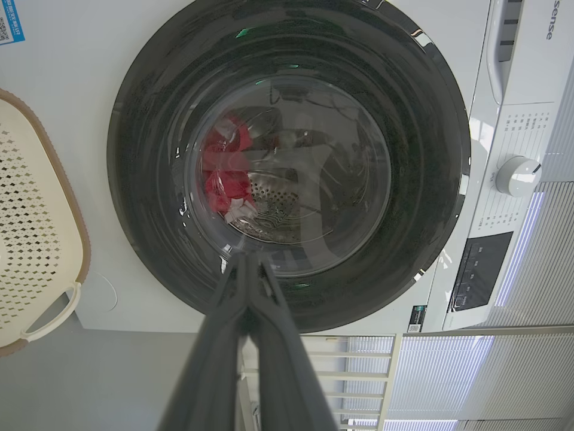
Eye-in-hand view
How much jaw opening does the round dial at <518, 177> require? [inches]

2.0 in

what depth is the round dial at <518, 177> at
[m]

0.352 m

